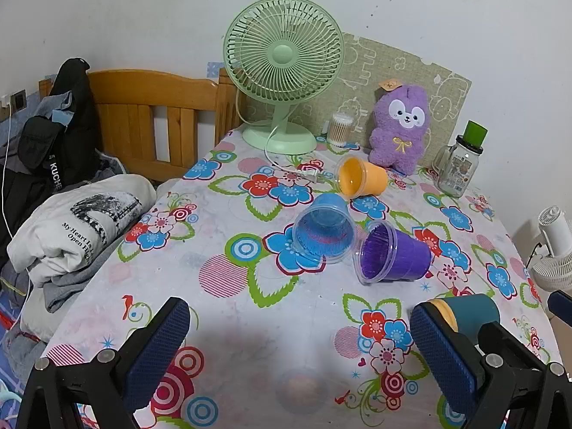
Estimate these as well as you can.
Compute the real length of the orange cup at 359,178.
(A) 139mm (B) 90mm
(B) 90mm
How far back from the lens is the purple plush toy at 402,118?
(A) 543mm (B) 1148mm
(A) 543mm
